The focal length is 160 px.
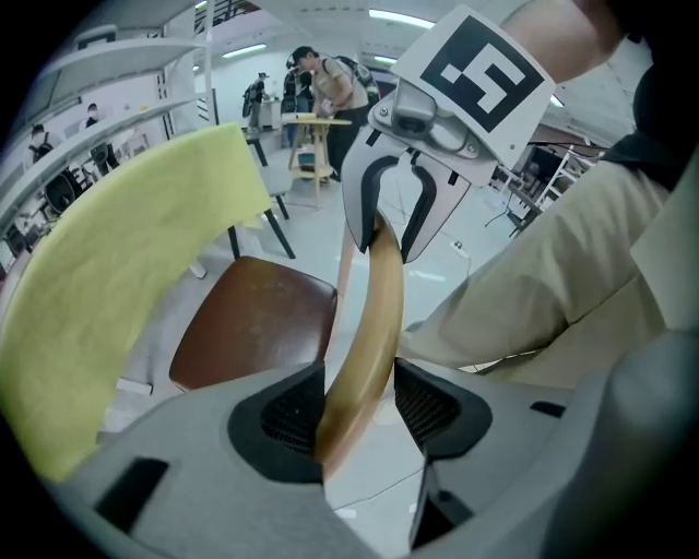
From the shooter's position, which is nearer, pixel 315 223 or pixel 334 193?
pixel 315 223

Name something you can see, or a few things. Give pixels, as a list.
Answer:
- rail [371, 328]

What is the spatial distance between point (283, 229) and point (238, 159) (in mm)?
857

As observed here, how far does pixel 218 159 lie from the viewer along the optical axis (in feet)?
0.917

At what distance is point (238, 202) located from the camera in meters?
0.396

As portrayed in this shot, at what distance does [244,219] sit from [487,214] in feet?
9.800

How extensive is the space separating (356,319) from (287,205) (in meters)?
1.188

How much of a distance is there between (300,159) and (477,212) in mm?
2452

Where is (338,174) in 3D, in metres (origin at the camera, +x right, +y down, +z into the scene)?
(-0.217, -1.269, 1.785)

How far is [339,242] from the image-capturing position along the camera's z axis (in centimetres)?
116.4

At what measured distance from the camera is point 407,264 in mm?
1154

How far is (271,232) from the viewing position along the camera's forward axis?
111.5 cm

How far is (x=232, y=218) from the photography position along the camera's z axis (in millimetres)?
390

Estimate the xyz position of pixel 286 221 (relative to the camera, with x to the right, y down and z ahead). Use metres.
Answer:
(-0.556, -0.471, 1.230)

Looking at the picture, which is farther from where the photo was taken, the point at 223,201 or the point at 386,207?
the point at 386,207

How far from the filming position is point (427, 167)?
0.110 m

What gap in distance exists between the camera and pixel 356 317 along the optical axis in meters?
0.884

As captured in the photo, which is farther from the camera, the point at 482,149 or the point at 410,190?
the point at 410,190
